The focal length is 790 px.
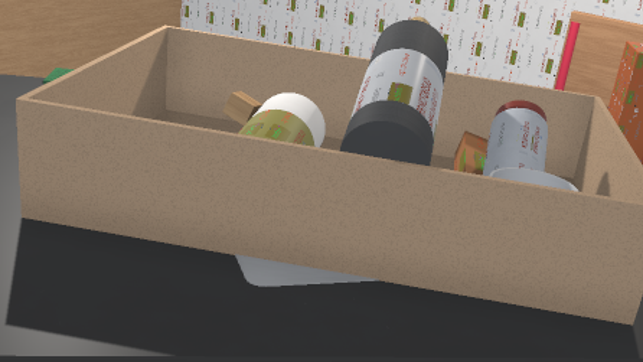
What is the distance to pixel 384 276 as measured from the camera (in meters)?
0.752

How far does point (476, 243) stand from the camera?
724mm

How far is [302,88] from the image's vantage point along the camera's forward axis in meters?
1.110

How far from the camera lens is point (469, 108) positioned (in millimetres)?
1081

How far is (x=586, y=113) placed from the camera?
1.056 meters

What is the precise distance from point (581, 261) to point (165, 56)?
655 mm

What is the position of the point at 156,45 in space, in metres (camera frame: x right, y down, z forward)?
(-0.218, -0.178, 1.077)

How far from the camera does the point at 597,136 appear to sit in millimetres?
989

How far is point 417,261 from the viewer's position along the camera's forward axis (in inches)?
29.16

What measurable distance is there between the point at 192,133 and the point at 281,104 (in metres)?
0.223

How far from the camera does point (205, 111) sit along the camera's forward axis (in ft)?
3.758

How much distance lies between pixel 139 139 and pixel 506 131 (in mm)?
411

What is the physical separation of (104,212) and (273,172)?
0.574 feet

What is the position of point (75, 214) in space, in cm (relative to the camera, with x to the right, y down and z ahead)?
(-23.8, 3.3, 78.2)

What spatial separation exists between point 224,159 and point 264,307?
0.145 metres

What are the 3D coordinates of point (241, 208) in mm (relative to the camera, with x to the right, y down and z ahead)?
(-75, 26, 751)

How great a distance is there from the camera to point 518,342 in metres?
0.676
